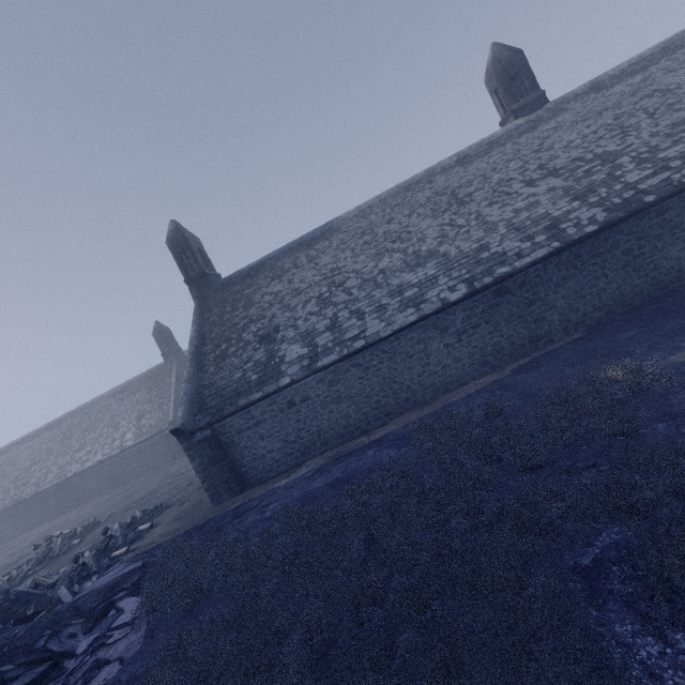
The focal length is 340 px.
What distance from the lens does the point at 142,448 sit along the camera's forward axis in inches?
1198

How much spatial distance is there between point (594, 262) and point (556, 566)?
36.1 ft

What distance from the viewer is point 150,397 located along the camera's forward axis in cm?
3347

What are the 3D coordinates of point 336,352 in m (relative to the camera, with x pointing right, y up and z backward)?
(-0.21, -0.37, -12.30)

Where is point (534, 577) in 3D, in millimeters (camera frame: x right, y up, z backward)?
(2154, -2634, -3840)

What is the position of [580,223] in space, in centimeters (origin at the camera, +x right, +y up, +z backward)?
(807, 404, -1160)

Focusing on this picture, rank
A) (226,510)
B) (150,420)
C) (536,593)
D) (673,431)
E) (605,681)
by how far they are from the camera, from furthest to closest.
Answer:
(150,420)
(226,510)
(673,431)
(536,593)
(605,681)

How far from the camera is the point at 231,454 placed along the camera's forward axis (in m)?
12.9

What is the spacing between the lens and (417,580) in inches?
175

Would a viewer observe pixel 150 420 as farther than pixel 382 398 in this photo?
Yes

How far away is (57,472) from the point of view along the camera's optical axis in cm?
3203

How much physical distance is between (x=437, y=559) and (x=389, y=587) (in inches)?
34.8

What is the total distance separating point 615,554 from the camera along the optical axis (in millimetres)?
3965

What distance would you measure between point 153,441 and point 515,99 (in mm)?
35472

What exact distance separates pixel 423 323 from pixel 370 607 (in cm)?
889

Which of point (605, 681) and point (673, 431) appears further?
point (673, 431)

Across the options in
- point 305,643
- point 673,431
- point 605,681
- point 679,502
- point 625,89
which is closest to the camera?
point 605,681

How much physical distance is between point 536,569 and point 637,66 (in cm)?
2329

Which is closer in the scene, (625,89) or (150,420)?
(625,89)

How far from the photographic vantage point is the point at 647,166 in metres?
12.0

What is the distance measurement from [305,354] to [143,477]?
25.1 m

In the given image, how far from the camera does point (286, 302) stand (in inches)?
603

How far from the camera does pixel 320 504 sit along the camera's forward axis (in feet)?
28.7
